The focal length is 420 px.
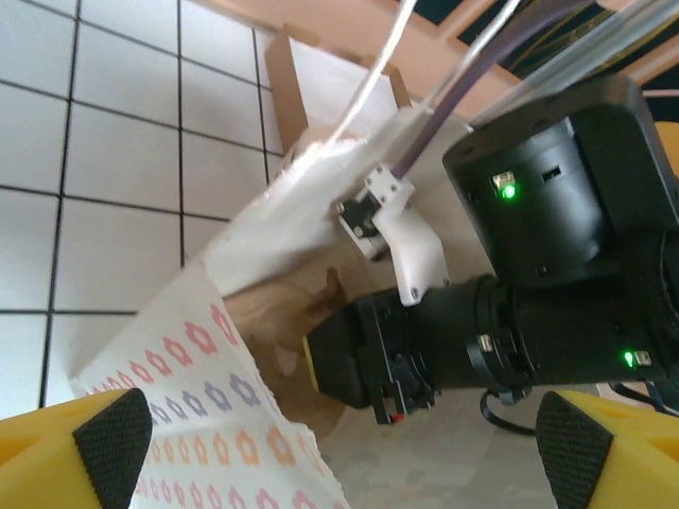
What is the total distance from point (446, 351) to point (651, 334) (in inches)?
3.36

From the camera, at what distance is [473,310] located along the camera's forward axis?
203mm

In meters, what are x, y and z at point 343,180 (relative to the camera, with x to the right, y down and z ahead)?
(0.003, -0.040, 0.220)

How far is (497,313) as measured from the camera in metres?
0.194

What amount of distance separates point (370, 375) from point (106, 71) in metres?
0.401

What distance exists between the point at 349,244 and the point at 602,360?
181 millimetres

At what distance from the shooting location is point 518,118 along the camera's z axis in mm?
160

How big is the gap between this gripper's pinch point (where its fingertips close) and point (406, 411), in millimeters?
125

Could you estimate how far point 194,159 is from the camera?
43.8 cm

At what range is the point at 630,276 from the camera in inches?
5.93

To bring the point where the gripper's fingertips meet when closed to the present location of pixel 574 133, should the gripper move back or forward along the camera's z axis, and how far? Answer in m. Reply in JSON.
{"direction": "forward", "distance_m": 0.045}

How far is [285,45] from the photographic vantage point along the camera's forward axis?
20.37 inches

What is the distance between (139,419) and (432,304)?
0.160 metres

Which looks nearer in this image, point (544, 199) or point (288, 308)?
point (544, 199)

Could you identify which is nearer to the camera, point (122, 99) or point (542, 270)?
point (542, 270)

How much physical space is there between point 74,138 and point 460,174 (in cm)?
36.2

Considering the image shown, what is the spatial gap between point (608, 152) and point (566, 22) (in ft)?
2.356

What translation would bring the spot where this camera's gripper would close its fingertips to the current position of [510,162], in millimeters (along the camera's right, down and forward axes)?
(58, -67, 50)

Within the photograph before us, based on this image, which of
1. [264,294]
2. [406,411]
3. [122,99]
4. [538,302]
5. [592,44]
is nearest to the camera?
[538,302]

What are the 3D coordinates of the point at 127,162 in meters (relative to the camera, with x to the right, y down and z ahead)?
(-0.198, -0.089, 0.393)

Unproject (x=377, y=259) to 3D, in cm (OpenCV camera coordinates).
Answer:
(2.3, 0.1, 24.8)

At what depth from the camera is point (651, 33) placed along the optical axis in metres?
0.676

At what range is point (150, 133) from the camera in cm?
41.8

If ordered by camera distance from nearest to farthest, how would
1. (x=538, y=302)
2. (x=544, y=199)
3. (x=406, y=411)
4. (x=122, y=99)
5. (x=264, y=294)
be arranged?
(x=544, y=199) < (x=538, y=302) < (x=406, y=411) < (x=264, y=294) < (x=122, y=99)

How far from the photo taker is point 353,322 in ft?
0.781

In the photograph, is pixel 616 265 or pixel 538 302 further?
pixel 538 302

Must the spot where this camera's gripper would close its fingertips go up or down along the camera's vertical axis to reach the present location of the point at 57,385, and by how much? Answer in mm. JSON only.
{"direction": "down", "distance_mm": 59}
